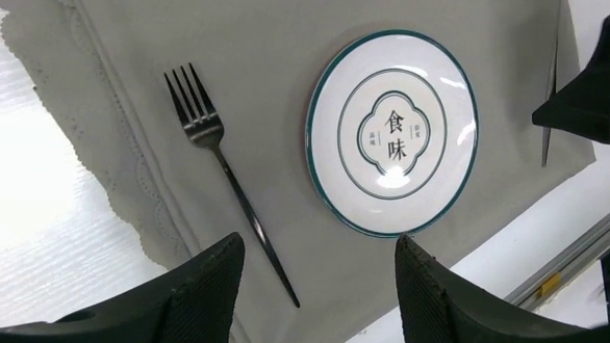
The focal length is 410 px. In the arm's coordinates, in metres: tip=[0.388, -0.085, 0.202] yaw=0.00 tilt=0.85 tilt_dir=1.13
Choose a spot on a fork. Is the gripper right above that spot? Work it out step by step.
Fork: pixel (198, 114)
Where the gripper would land: (223, 186)
Offset right in the image ≈ -0.017 m
Offset up in the image ≈ 0.053 m
Image right, in the arm's axes = (cos(yaw), sin(yaw)) = (cos(0.00), sin(0.00)) = (1.000, 0.000)
Image up, in the arm's axes = (-sin(yaw), cos(yaw)) = (0.000, 1.000)
Move = offset right × image right + offset up × image up = -0.017 × (1.000, 0.000) + 0.053 × (0.000, 1.000) = (-0.017, 0.053) m
Goal = tip + move = (0.388, -0.085) + (-0.017, 0.053) = (0.371, -0.032) m
Distance to move = √((-0.017)² + 0.053²) = 0.056 m
Lined up (within 0.02 m)? 0.056 ≥ 0.02, so no
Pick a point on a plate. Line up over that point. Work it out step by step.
Plate: pixel (391, 123)
Where the gripper would land: (223, 186)
Offset right in the image ≈ 0.151 m
Offset up in the image ≈ 0.050 m
Image right, in the arm's axes = (cos(yaw), sin(yaw)) = (cos(0.00), sin(0.00)) = (1.000, 0.000)
Image up, in the arm's axes = (-sin(yaw), cos(yaw)) = (0.000, 1.000)
Move = offset right × image right + offset up × image up = 0.151 × (1.000, 0.000) + 0.050 × (0.000, 1.000) = (0.151, 0.050) m
Goal = tip + move = (0.388, -0.085) + (0.151, 0.050) = (0.539, -0.035) m
Distance to move = √(0.151² + 0.050²) = 0.159 m
Lined up to begin with (within 0.02 m)? 0.159 ≥ 0.02, so no
